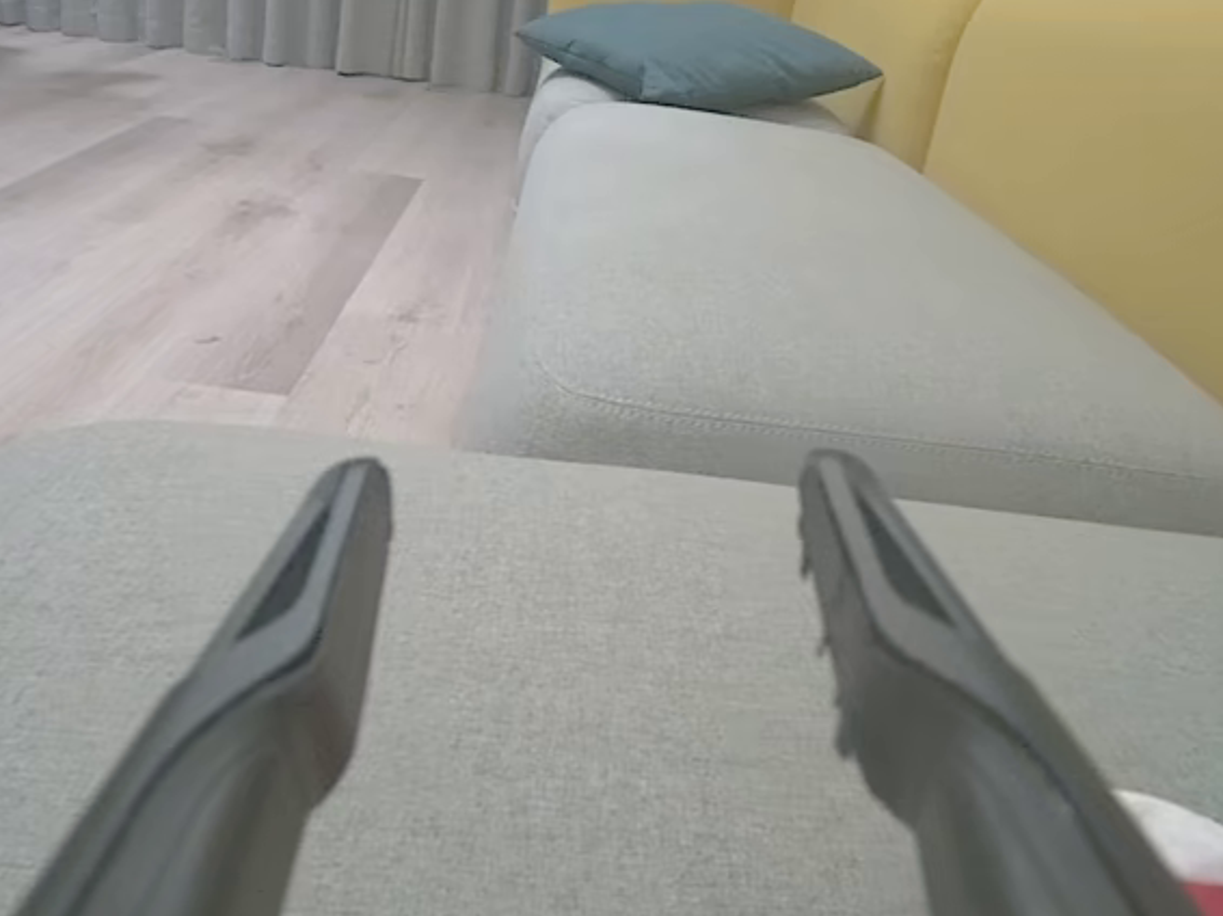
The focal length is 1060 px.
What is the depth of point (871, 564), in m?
0.088
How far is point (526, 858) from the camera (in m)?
0.279
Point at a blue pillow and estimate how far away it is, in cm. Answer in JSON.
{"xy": [707, 55], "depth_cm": 171.7}
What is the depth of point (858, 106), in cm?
194.7
